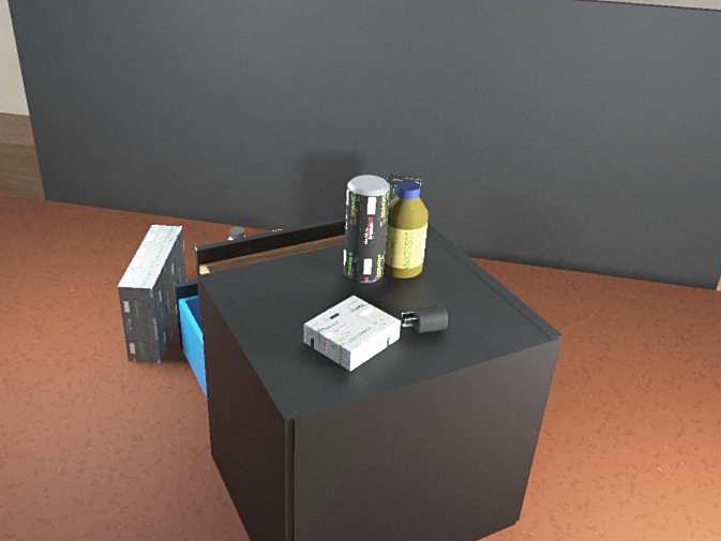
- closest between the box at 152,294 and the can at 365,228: The can.
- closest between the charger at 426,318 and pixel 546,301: The charger at 426,318.
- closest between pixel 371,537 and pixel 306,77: Pixel 371,537.
